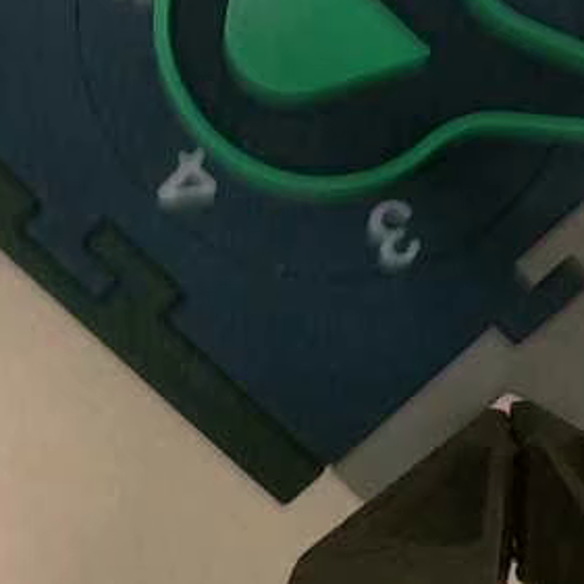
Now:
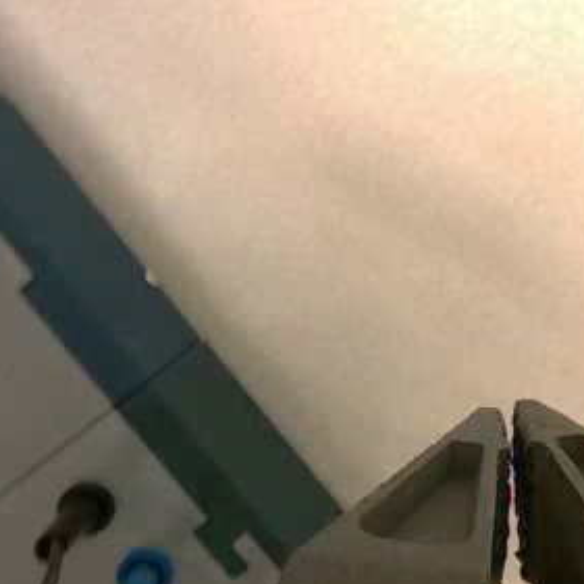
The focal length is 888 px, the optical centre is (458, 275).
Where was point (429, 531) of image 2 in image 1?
on the gripper
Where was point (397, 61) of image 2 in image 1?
out of view
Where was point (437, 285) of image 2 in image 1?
out of view
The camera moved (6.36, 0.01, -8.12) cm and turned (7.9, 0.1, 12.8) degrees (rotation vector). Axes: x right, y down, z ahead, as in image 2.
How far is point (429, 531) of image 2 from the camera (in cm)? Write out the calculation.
In image 1: it moves with the camera, so can't triangulate
Estimated depth ≈ 9.1 cm
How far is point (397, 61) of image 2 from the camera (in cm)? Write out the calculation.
In image 1: out of view, so can't triangulate
Estimated depth ≈ 30.8 cm
